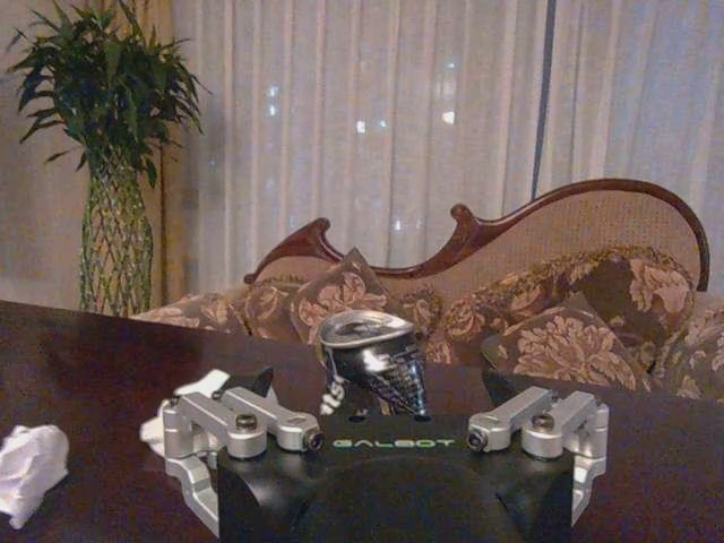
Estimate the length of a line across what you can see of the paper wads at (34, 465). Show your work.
Real size ≈ 4.8 cm
Opposite edges: (34, 428), (34, 511)
Apparent size = 511 - 428 = 83 px
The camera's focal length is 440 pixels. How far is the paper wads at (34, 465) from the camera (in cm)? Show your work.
Distance = focal length × real size / apparent size = 440 × 4.8 / 83 = 25.4 cm
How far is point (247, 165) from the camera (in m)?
2.59
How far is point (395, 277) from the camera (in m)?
1.77
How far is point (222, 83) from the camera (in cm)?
256.7
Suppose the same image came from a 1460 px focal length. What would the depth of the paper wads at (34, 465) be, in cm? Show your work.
Distance = focal length × real size / apparent size = 1460 × 4.8 / 83 = 84.4 cm
